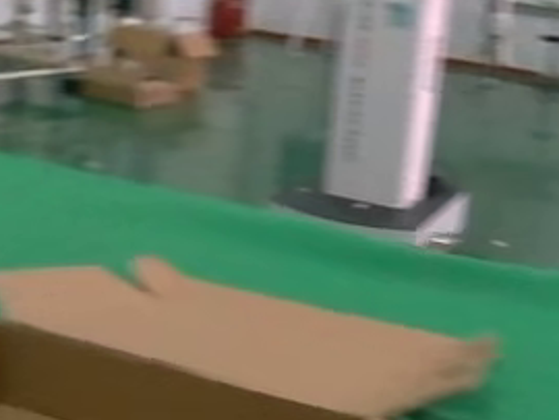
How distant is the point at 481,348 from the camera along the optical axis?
1.803 feet

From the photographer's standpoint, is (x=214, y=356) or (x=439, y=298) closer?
(x=214, y=356)

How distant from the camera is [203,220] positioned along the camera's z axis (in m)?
0.86

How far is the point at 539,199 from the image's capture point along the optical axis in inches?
146.36

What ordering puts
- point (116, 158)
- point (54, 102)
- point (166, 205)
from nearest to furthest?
point (166, 205) → point (116, 158) → point (54, 102)

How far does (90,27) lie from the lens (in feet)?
18.95

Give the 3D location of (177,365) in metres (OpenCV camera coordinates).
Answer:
(-0.055, 0.086, 0.469)

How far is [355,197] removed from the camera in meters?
2.67

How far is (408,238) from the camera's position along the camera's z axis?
241.8 cm

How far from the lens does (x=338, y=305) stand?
2.241 feet

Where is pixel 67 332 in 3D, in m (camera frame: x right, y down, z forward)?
(-0.120, 0.071, 0.498)

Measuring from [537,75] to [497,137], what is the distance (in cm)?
190.8

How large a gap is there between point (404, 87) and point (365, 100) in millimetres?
133

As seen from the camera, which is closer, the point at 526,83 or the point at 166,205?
the point at 166,205

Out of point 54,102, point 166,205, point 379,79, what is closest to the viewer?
point 166,205

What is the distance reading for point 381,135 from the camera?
100.84 inches

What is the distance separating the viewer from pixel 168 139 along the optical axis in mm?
4331

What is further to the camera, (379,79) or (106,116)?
(106,116)

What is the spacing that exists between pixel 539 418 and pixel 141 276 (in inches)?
13.28

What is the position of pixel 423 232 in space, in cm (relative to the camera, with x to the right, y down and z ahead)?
(44.9, 7.1, 250.0)

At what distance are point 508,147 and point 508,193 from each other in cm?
89.3

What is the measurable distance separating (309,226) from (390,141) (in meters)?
1.75

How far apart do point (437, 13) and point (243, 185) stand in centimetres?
142.6
